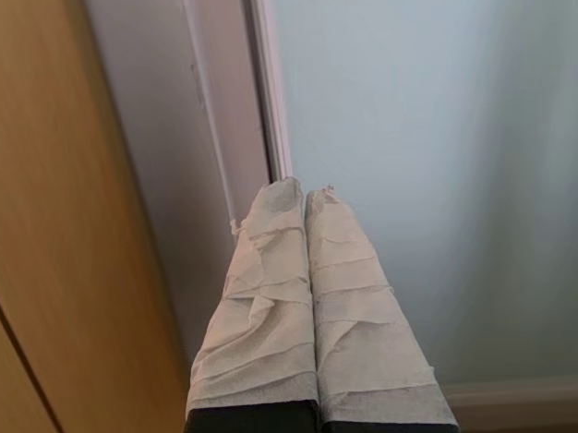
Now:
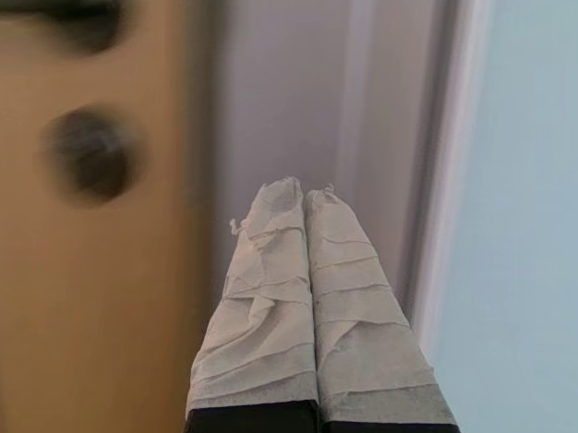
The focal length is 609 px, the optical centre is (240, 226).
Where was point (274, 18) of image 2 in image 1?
out of view
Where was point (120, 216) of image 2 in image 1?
out of view
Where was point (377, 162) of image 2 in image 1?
out of view
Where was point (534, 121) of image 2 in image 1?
out of view
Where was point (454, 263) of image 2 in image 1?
out of view
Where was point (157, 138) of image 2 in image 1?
out of view
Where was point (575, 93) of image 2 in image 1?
out of view
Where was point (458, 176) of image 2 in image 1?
out of view
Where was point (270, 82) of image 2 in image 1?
out of view
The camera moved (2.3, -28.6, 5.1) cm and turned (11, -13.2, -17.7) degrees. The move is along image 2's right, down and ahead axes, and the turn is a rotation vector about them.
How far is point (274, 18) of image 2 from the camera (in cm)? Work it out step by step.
Match in image 1: out of view, so can't triangulate
Depth ≈ 41.8 cm
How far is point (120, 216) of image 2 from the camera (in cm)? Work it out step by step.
Match in image 1: out of view, so can't triangulate
Depth ≈ 37.5 cm
